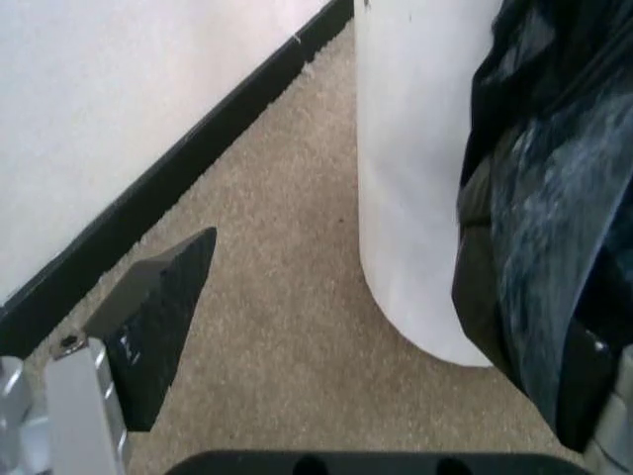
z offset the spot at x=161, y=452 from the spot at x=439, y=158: 101 mm
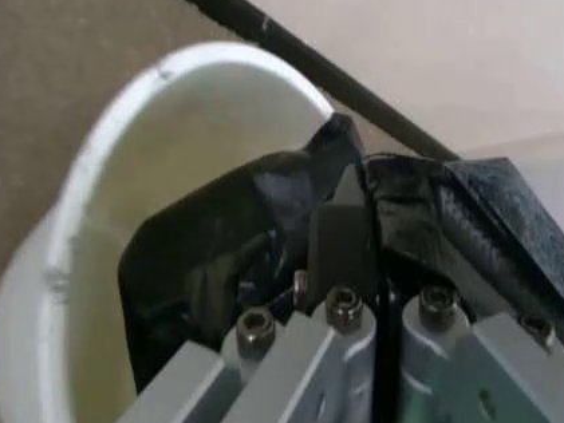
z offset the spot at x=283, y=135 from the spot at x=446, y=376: 267 mm
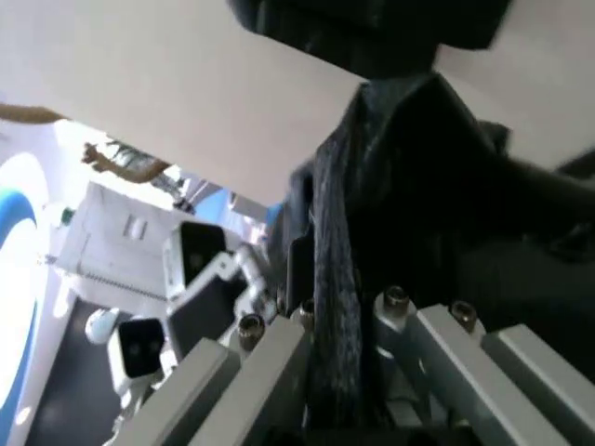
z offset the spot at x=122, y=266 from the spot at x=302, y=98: 657 mm
